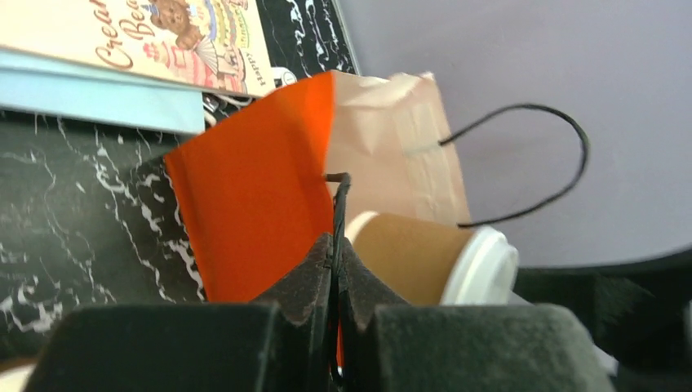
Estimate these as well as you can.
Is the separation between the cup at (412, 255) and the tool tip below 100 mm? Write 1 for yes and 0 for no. 1
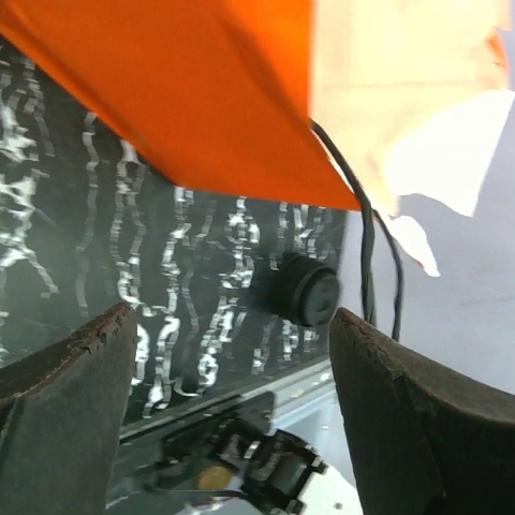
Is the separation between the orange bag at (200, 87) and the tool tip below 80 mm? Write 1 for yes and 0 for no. 0
